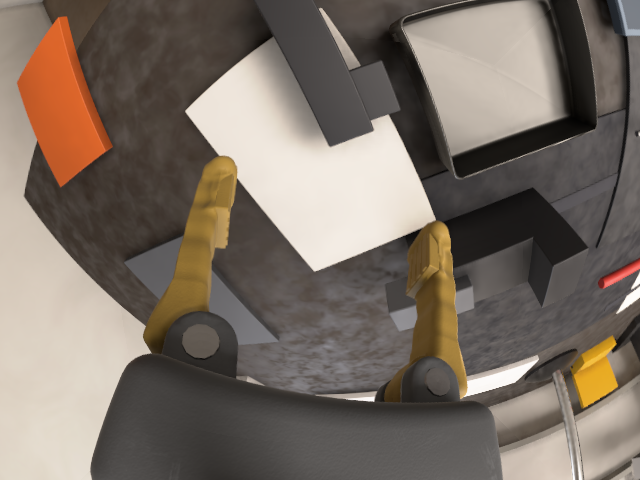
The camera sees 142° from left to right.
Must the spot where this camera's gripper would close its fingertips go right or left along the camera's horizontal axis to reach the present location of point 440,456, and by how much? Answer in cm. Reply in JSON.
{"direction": "right", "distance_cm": 1.8}

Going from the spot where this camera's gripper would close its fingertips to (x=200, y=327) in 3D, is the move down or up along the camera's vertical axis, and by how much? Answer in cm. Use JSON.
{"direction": "down", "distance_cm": 3.7}

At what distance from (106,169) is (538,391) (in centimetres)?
219.0

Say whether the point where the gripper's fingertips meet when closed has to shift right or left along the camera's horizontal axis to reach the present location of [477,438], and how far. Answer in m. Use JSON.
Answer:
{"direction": "right", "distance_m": 0.029}

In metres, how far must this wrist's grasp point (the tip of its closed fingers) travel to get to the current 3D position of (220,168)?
0.059

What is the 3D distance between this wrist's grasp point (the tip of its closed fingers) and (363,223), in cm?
21.4

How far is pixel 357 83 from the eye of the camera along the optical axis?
0.193 metres

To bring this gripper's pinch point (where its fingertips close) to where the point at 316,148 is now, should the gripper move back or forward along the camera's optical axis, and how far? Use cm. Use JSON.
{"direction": "forward", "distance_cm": 15.0}

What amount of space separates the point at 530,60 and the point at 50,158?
0.778m

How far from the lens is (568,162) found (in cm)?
25.0

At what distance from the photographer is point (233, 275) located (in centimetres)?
45.7

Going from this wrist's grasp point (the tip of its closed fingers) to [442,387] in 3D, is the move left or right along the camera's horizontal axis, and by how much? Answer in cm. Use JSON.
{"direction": "right", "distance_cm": 2.9}

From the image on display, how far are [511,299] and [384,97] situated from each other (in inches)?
20.08

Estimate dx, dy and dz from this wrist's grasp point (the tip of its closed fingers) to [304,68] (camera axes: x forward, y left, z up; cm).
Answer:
(5.1, 1.9, 12.9)

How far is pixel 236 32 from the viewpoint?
21.1 centimetres

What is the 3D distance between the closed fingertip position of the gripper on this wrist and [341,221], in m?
0.210

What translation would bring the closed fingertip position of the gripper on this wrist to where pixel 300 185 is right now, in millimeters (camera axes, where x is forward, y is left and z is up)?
(181, 30, 51)

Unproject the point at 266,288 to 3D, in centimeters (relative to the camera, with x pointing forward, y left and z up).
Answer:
(47.2, 10.0, -9.1)

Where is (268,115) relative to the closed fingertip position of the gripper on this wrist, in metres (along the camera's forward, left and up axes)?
(0.130, 0.064, 0.124)

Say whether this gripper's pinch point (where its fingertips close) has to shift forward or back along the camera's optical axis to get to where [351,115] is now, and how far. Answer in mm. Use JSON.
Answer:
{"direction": "forward", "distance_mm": 74}
